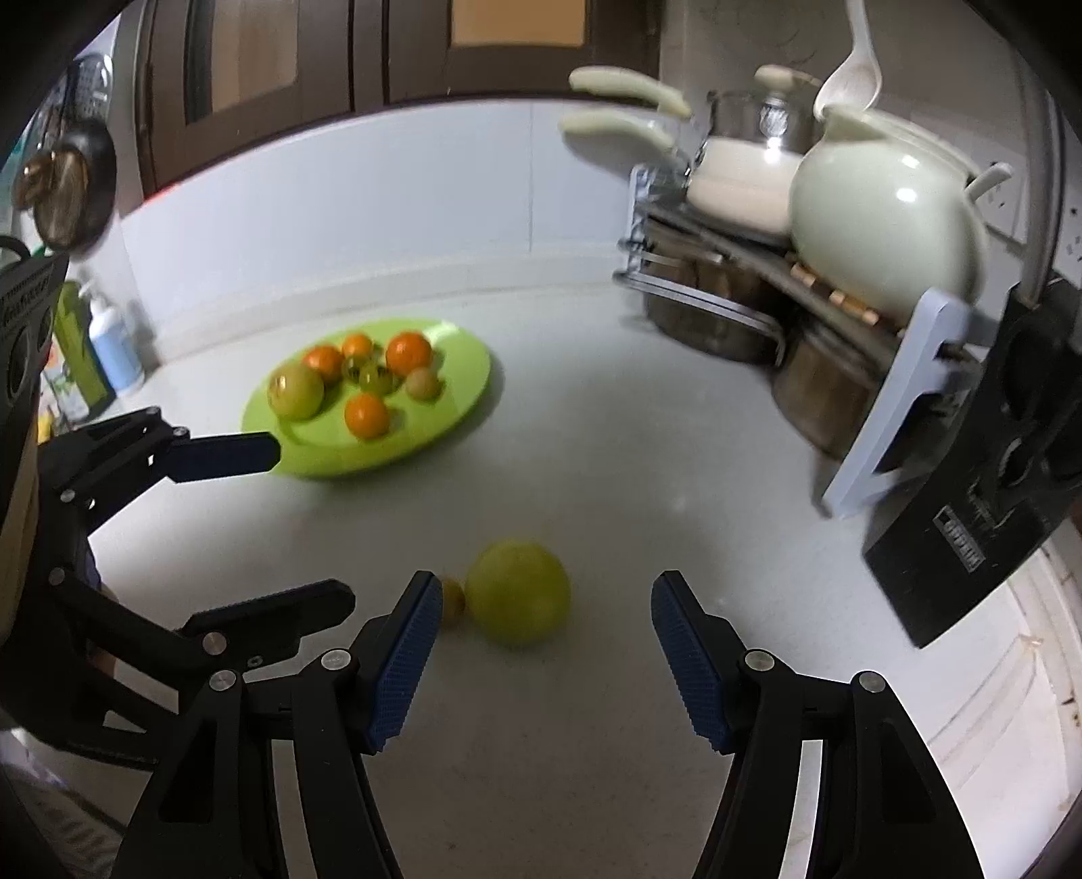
> Estimate the true distance between the plate at <317, 447> and the large yellow-green round fruit at <516, 584>. [meters] Roughly is fine. Answer in JSON.
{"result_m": 0.20}
> the large yellow-green round fruit at <516, 584> how wide
[meters] Roughly is fine. Answer in JSON.
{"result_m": 0.05}
> Say which is nearer to the lens: the large yellow-green round fruit at <516, 584> or the plate at <317, 447>. Answer in JSON.
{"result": "large yellow-green round fruit"}
